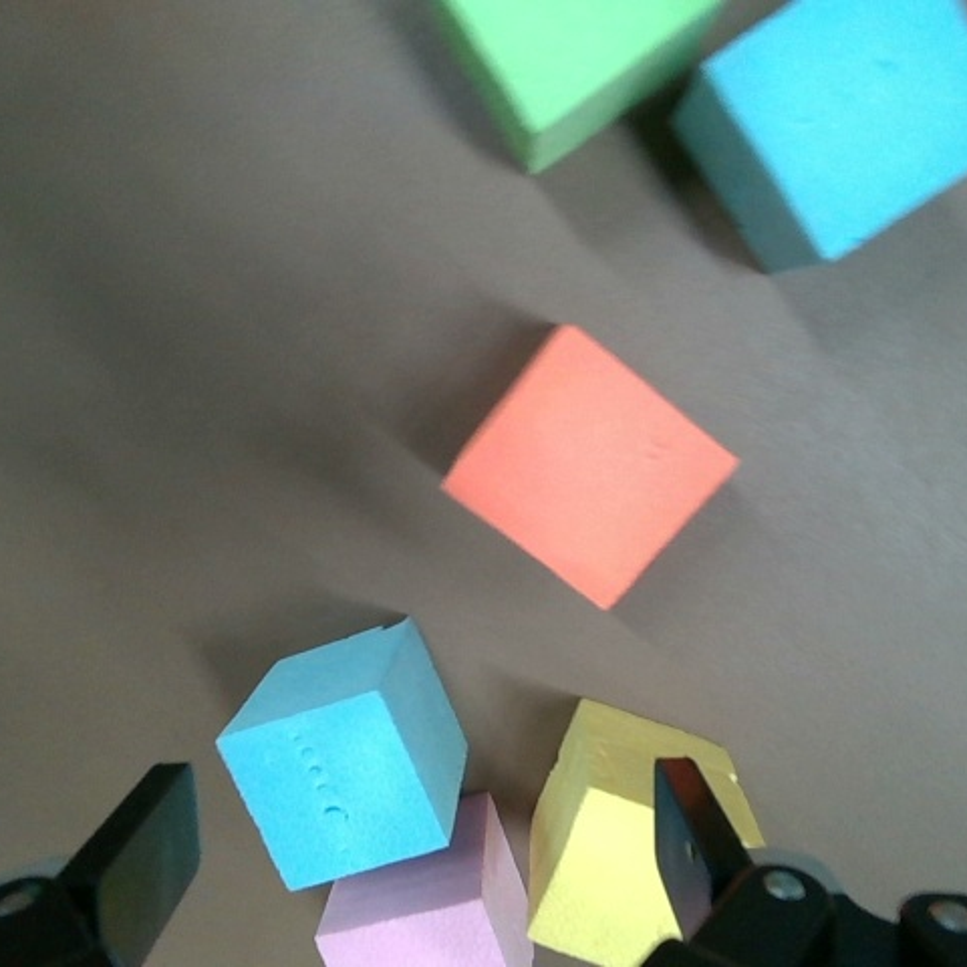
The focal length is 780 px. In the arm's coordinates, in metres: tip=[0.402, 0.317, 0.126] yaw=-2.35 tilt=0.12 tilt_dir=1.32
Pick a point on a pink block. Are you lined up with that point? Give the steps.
Pink block: at (448, 907)
Going straight down, the gripper lands at: (481, 586)
Offset right in the image ≈ -0.006 m
Offset up in the image ≈ -0.088 m
Image right, in the arm's axes = (cos(yaw), sin(yaw)) = (cos(-2.35), sin(-2.35)) = (-0.703, -0.711)
Image up, in the arm's axes = (-sin(yaw), cos(yaw)) = (0.711, -0.703)
Move = offset right * image right + offset up * image up = -0.006 * (-0.703, -0.711) + (-0.088) * (0.711, -0.703) = (-0.058, 0.066) m
New position = tip + move = (0.402, 0.317) + (-0.058, 0.066) = (0.344, 0.383) m
Length of the move = sqrt((-0.058)^2 + 0.066^2) = 0.088 m
Lined up (within 0.02 m)? 0.088 >= 0.02, so no
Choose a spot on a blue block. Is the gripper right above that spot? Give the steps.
Blue block: at (345, 750)
Going straight down, the gripper lands at: (481, 586)
Offset right in the image ≈ -0.037 m
Offset up in the image ≈ -0.035 m
Image right, in the arm's axes = (cos(yaw), sin(yaw)) = (cos(-2.35), sin(-2.35)) = (-0.703, -0.711)
Image up, in the arm's axes = (-sin(yaw), cos(yaw)) = (0.711, -0.703)
Move = offset right * image right + offset up * image up = -0.037 * (-0.703, -0.711) + (-0.035) * (0.711, -0.703) = (0.001, 0.051) m
New position = tip + move = (0.402, 0.317) + (0.001, 0.051) = (0.403, 0.368) m
Length of the move = sqrt(0.001^2 + 0.051^2) = 0.051 m
Lined up (within 0.02 m)? 0.051 >= 0.02, so no
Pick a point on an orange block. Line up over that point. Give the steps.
Orange block: at (583, 464)
Going straight down, the gripper lands at: (481, 586)
Offset right in the image ≈ 0.034 m
Offset up in the image ≈ 0.055 m
Image right, in the arm's axes = (cos(yaw), sin(yaw)) = (cos(-2.35), sin(-2.35)) = (-0.703, -0.711)
Image up, in the arm's axes = (-sin(yaw), cos(yaw)) = (0.711, -0.703)
Move = offset right * image right + offset up * image up = 0.034 * (-0.703, -0.711) + 0.055 * (0.711, -0.703) = (0.015, -0.063) m
New position = tip + move = (0.402, 0.317) + (0.015, -0.063) = (0.417, 0.254) m
Length of the move = sqrt(0.015^2 + (-0.063)^2) = 0.065 m
Lined up before the move (within 0.02 m)? 0.065 >= 0.02, so no
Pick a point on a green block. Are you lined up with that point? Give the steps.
Green block: at (561, 69)
Going straight down, the gripper lands at: (481, 586)
Offset right in the image ≈ 0.028 m
Offset up in the image ≈ 0.160 m
Image right, in the arm's axes = (cos(yaw), sin(yaw)) = (cos(-2.35), sin(-2.35)) = (-0.703, -0.711)
Image up, in the arm's axes = (-sin(yaw), cos(yaw)) = (0.711, -0.703)
Move = offset right * image right + offset up * image up = 0.028 * (-0.703, -0.711) + 0.160 * (0.711, -0.703) = (0.094, -0.132) m
New position = tip + move = (0.402, 0.317) + (0.094, -0.132) = (0.496, 0.185) m
Length of the move = sqrt(0.094^2 + (-0.132)^2) = 0.162 m
Lined up (within 0.02 m)? 0.162 >= 0.02, so no
